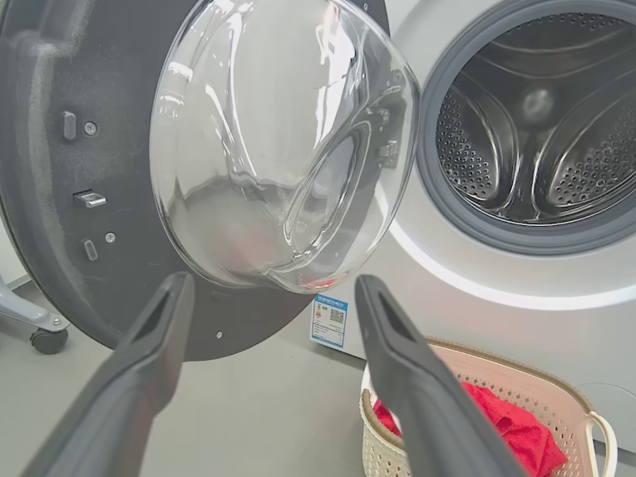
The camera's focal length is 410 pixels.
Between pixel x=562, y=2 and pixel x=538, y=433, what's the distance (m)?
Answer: Best guess: 0.514 metres.
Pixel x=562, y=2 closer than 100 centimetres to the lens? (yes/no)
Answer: yes
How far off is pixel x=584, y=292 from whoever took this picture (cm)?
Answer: 56.4 centimetres.
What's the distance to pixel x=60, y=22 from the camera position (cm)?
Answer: Somewhere near 20.4 centimetres.
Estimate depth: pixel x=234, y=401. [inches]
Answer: Roughly 26.4 inches from the viewpoint.
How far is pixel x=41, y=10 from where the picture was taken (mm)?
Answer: Approximately 198 millimetres.
